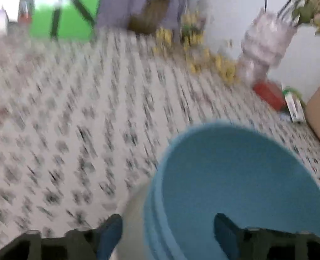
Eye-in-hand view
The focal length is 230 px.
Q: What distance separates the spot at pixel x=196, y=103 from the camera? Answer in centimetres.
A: Approx. 51 centimetres.
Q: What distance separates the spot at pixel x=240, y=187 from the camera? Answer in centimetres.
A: Approx. 19 centimetres.
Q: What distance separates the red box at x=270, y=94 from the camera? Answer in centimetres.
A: Approx. 67 centimetres.
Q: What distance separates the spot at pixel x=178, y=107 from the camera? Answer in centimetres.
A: Approx. 48 centimetres.
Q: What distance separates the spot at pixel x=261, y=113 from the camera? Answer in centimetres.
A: Approx. 60 centimetres.
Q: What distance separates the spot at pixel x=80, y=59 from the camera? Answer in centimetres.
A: Approx. 52 centimetres.
